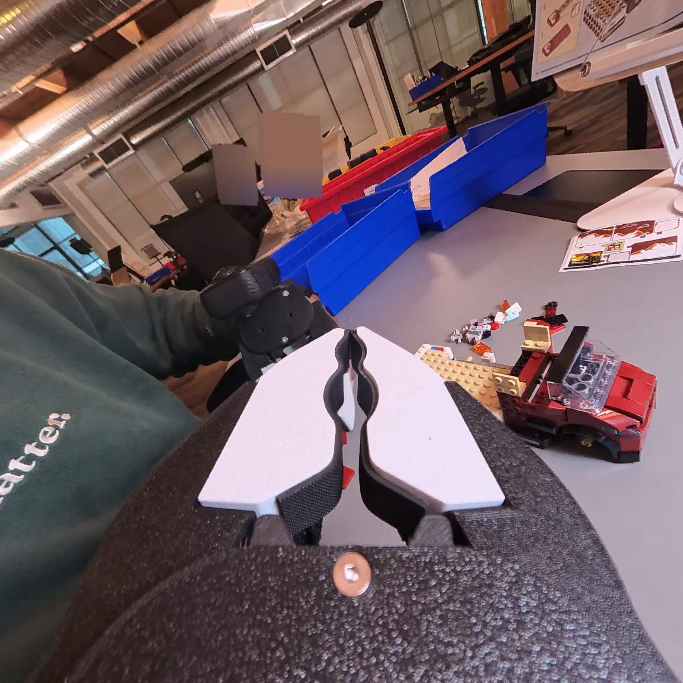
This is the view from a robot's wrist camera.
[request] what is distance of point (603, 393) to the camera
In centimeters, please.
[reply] 17.3 cm
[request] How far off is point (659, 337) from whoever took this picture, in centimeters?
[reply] 22.9 cm
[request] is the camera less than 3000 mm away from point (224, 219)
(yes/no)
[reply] yes
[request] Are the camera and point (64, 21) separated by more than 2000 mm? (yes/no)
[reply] yes
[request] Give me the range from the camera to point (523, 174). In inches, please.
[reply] 24.6 in
